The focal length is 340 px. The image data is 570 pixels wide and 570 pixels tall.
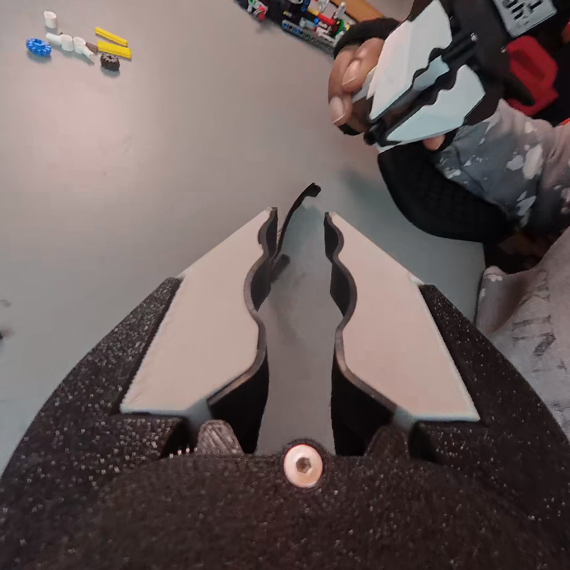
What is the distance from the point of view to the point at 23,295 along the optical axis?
6.52 inches

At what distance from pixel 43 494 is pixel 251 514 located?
3.3 cm

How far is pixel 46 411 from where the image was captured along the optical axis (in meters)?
0.07

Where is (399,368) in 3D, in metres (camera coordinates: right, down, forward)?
(0.025, 0.017, 0.073)

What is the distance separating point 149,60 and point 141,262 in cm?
19.6

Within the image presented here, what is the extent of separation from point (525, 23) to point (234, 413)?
0.29m

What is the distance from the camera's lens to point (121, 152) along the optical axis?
0.22m

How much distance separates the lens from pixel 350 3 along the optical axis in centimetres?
52.1

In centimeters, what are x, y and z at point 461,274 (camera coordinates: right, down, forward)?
(17.9, -1.2, 32.9)

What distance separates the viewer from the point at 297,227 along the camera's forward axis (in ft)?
0.86

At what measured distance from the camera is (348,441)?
0.661ft

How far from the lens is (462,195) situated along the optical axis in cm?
36.8

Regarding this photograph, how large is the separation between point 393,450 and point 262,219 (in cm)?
8.8

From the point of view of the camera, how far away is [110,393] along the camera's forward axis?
71mm

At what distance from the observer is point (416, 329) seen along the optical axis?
0.264ft

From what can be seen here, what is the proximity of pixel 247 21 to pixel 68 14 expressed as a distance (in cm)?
20.2

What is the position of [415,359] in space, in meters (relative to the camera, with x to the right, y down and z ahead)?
(0.029, 0.016, 0.074)
